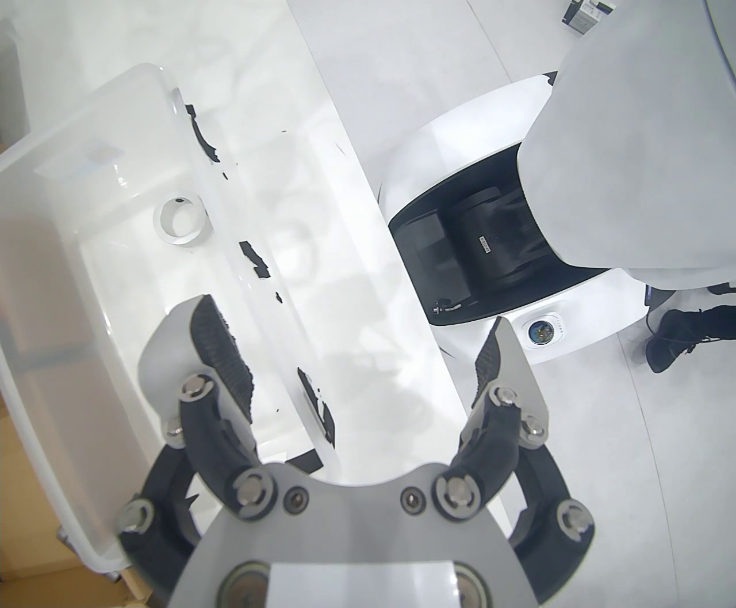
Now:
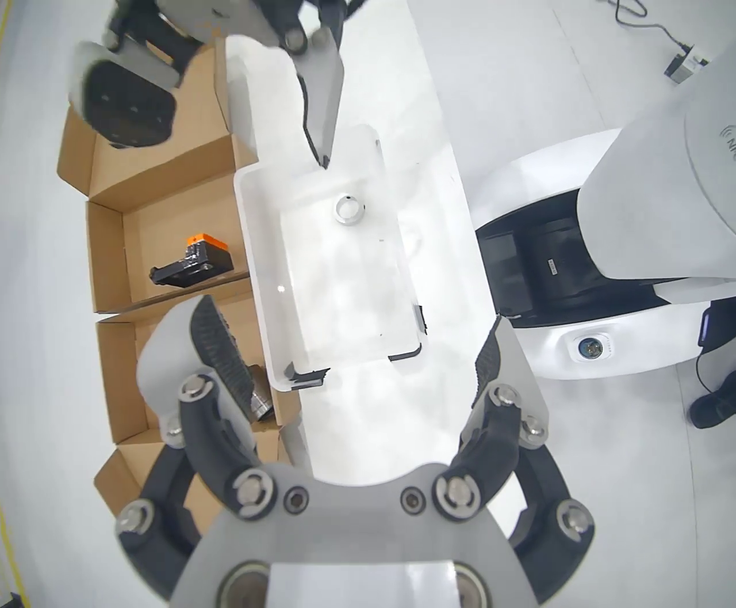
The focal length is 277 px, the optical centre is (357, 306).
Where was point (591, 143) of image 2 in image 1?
[505, 98]
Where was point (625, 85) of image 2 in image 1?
[526, 36]
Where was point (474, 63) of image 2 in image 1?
[364, 21]
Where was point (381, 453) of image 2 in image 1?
hidden
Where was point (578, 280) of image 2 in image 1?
[514, 255]
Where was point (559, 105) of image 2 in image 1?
[461, 62]
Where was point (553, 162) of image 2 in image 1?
[468, 122]
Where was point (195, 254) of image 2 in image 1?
out of view
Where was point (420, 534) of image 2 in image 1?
on the gripper
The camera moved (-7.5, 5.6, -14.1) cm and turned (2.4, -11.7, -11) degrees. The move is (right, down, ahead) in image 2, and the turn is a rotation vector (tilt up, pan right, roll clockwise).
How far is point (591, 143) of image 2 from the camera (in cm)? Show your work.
Same point in image 1: (505, 98)
Lens distortion: too large to triangulate
Depth ≈ 62.3 cm
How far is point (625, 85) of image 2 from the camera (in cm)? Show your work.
Same point in image 1: (526, 36)
Lens distortion: too large to triangulate
Depth ≈ 88.2 cm
